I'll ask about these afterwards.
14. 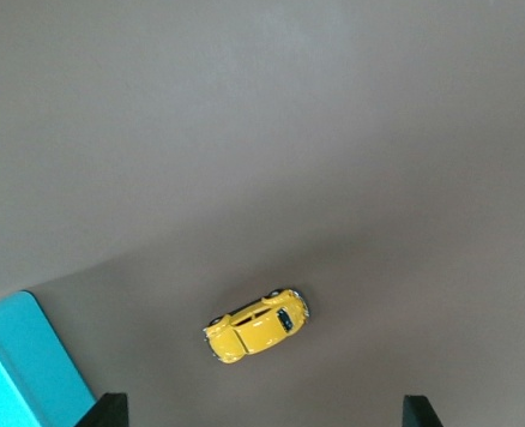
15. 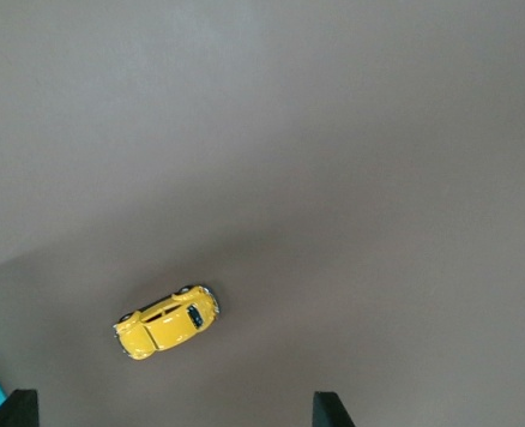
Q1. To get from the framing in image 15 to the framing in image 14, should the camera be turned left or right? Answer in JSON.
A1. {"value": "left"}

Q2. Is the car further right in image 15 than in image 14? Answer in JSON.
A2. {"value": "no"}

